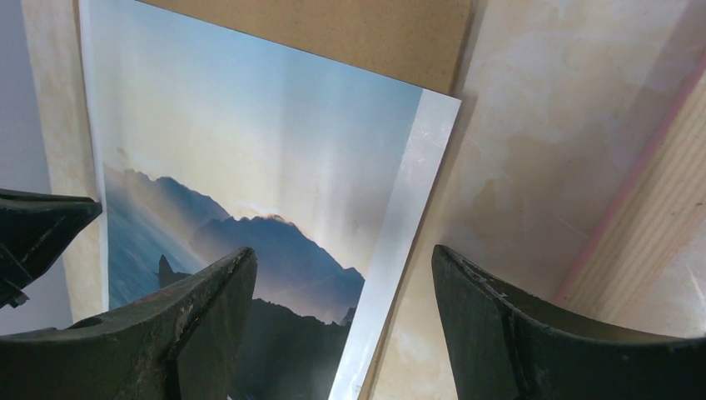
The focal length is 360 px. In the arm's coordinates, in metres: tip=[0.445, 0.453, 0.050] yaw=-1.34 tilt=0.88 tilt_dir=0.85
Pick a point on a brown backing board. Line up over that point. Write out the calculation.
Brown backing board: at (398, 37)
Going straight down, the gripper lands at: (372, 239)
Gap right in the picture ≈ 0.014 m
Gap up in the picture ≈ 0.085 m
Picture right, in the arm's axes = (cos(yaw), sin(yaw)) = (cos(-1.34), sin(-1.34)) = (0.229, -0.973)
Picture up, in the arm's axes = (-sin(yaw), cos(yaw)) = (0.973, 0.229)
Move = gap right × picture right + gap up × picture up = 0.014 × (0.229, -0.973) + 0.085 × (0.973, 0.229) = (0.086, 0.006) m
Target = tip + move = (0.445, 0.453) + (0.086, 0.006) = (0.531, 0.459) m
Length of the move = √(0.086² + 0.006²) = 0.086 m
Lined up before the move (within 0.02 m)? 0.086 ≥ 0.02, so no
